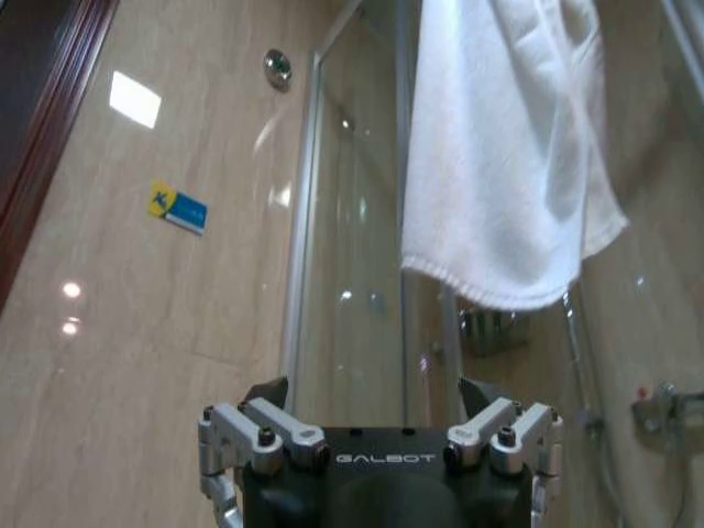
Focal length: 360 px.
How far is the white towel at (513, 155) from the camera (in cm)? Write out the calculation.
Real size: about 28.0 cm
Edge pixels: (409, 155), (602, 155)
Size in the image = 602 - 409 = 193 px
Distance = focal length * real size / size in the image = 360 * 28.0 / 193 = 52.2 cm
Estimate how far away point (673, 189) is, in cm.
107.3
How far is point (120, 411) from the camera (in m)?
0.637
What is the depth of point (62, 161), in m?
0.683
